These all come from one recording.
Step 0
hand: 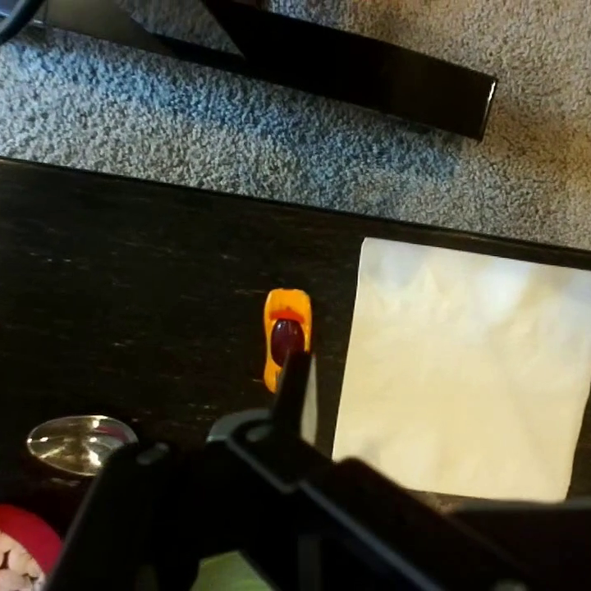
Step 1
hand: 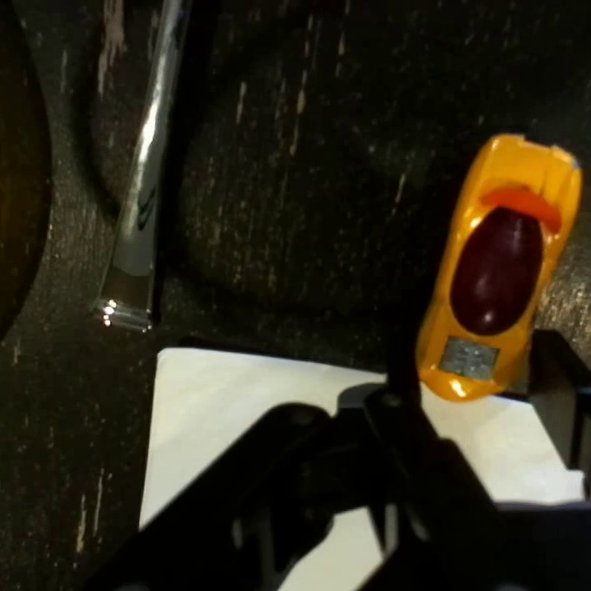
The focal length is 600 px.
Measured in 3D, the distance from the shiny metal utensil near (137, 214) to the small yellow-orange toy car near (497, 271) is 96 mm.
